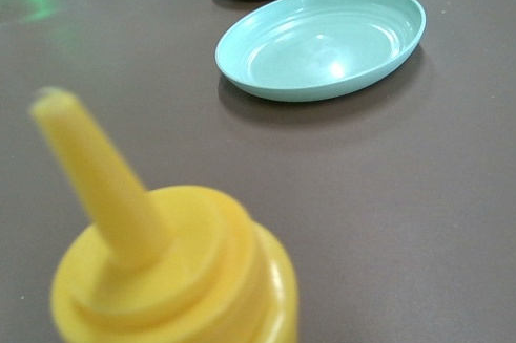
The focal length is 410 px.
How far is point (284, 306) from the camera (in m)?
0.077
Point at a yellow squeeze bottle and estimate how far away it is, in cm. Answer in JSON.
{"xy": [173, 291], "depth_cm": 6.3}
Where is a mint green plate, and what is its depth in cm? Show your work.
Pixel: (326, 42)
Endpoints: (220, 69), (425, 18)
Size in pixels = √((425 - 220)² + (69 - 18)²) = 211 px
Physical size ≈ 19.2 cm
Distance = focal length × physical size / size in pixels = 410 × 19.2 / 211 = 37.3 cm
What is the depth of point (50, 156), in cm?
37.8
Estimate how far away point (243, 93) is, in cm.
38.4
